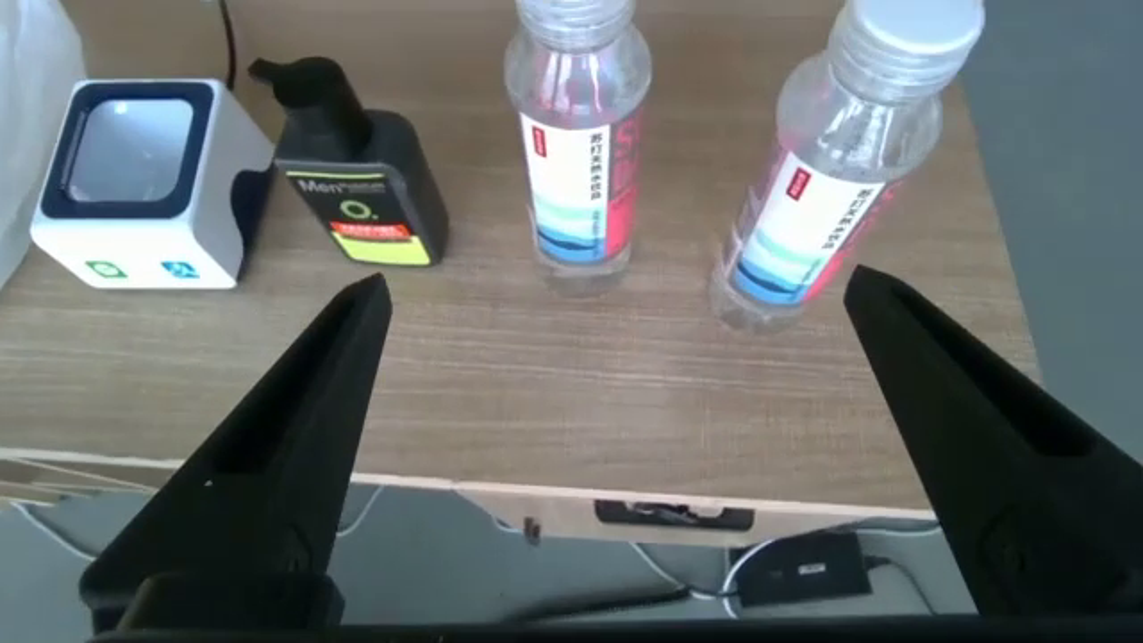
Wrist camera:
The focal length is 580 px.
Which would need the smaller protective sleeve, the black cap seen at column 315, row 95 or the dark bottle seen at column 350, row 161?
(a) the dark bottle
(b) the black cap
b
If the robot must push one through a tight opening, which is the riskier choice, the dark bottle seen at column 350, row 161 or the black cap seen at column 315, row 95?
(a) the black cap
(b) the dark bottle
b
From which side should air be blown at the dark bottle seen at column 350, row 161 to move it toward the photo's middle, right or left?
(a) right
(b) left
b
